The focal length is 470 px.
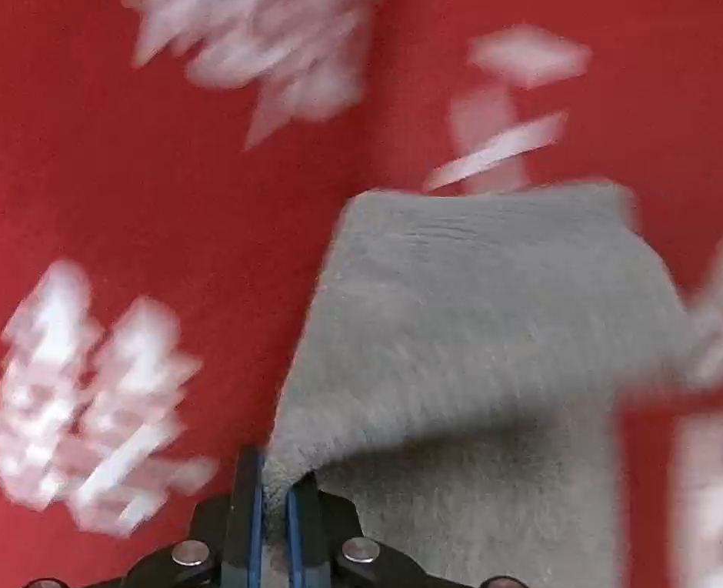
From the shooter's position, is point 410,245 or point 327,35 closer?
point 410,245

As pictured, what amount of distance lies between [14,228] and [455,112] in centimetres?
27.1

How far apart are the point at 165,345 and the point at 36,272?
98mm

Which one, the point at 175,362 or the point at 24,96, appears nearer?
the point at 24,96

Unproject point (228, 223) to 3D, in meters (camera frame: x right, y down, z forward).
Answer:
(-0.082, -0.045, 0.285)

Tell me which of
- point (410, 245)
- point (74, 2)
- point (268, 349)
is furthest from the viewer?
point (268, 349)

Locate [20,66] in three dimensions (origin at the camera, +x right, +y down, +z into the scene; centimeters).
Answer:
(-19.3, -14.5, 20.7)

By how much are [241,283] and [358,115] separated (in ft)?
0.445

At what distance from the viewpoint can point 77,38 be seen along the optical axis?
0.715ft

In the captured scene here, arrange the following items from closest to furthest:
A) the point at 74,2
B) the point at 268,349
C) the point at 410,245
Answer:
1. the point at 410,245
2. the point at 74,2
3. the point at 268,349

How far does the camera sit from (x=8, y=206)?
8.90 inches

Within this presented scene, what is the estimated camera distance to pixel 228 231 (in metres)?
0.287

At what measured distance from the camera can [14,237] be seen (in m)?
0.232

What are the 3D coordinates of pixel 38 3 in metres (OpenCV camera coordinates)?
(-0.182, -0.187, 0.200)

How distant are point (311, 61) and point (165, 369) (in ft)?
0.734

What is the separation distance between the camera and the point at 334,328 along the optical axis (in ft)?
0.494

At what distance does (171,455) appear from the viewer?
309 millimetres

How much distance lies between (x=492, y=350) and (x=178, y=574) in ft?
0.315

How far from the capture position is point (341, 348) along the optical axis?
147mm

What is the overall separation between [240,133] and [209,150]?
0.022 metres

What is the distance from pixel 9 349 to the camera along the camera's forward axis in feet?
0.808

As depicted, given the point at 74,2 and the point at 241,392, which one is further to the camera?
the point at 241,392

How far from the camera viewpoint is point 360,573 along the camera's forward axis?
66mm
